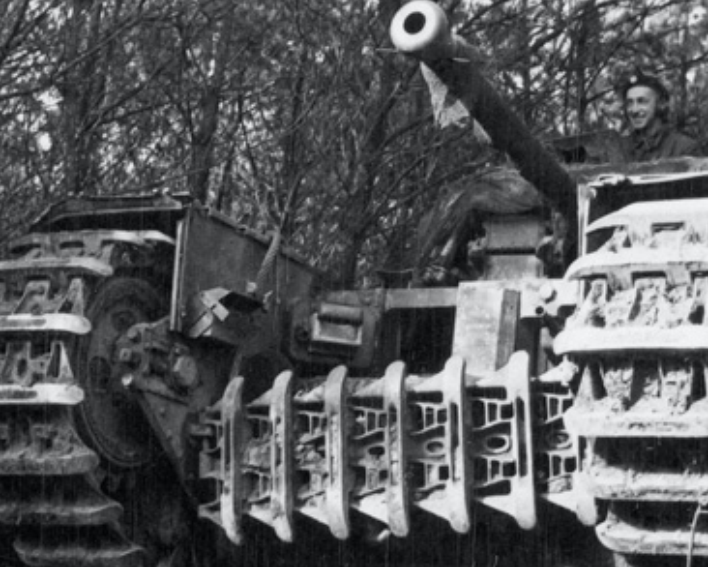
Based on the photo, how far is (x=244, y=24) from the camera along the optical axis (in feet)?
33.7

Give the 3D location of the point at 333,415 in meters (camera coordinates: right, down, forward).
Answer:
(-0.08, 0.49, 6.47)

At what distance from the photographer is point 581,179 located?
7.41m

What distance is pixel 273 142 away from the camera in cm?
1142

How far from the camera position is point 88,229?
23.7 feet

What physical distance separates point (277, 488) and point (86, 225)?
1.45 m

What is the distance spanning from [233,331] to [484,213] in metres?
1.43

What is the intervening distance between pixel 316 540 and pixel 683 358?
216cm

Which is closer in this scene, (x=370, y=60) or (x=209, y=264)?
(x=209, y=264)

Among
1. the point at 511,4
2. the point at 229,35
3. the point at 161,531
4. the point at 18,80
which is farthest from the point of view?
the point at 511,4

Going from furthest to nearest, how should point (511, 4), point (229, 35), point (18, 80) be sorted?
point (511, 4) > point (229, 35) > point (18, 80)

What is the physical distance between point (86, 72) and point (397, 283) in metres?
1.96

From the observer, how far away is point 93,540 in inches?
271

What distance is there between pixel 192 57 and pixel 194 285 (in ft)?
10.9

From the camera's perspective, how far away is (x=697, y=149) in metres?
8.69

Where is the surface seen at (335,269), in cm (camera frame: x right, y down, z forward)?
(-12, -9, 1149)

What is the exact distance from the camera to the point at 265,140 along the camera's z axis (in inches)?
452

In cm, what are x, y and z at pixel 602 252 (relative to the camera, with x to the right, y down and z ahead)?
(83, -10, 579)

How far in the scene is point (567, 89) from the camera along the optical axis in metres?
12.1

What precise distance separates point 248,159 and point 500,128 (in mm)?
5049

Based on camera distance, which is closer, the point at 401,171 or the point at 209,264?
the point at 209,264

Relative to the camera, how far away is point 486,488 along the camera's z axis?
20.5 ft

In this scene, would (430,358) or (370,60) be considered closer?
(430,358)
